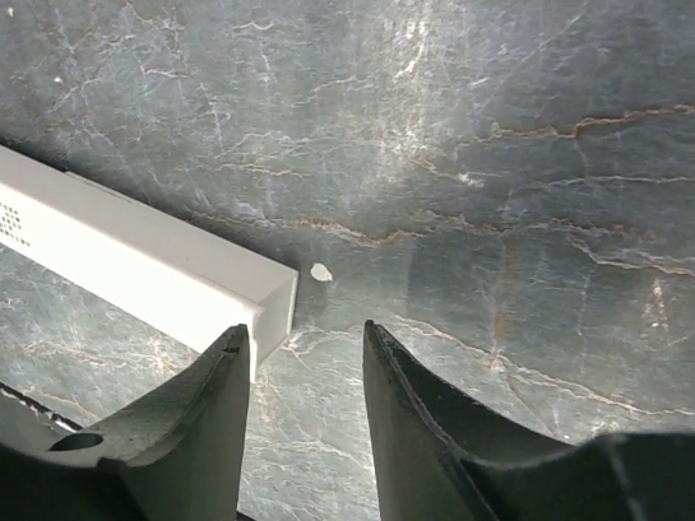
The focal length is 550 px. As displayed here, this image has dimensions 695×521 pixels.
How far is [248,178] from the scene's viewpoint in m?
0.165

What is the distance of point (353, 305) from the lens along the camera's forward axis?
0.168 metres

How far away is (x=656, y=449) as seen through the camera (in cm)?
3.5

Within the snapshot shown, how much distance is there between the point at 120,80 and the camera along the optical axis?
16.9 cm

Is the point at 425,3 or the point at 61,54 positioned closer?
the point at 425,3

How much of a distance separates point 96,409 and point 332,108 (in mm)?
226

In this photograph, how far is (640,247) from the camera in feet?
0.406

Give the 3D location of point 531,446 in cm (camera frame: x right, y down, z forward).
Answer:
(2.3, 2.3, 7.0)

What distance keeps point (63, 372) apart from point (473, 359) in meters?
0.227

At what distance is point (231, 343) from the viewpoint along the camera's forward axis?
12.3 centimetres

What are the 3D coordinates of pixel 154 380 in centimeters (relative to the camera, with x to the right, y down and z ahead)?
(-8.7, 5.4, 24.2)

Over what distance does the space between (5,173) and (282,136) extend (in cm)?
11.1

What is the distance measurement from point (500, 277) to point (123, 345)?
6.88 inches

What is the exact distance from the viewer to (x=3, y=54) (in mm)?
189

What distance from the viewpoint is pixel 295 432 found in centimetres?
21.1

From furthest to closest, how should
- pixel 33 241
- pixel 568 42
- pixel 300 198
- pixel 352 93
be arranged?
pixel 33 241 > pixel 300 198 > pixel 352 93 > pixel 568 42

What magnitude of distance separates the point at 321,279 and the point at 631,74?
9.6 cm

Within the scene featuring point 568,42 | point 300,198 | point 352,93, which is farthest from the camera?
point 300,198

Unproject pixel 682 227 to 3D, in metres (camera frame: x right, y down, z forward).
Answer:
(0.069, -0.007, 0.118)

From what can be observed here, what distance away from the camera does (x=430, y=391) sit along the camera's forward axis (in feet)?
0.315

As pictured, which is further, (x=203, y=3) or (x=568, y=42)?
(x=203, y=3)

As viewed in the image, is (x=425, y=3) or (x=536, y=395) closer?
(x=425, y=3)
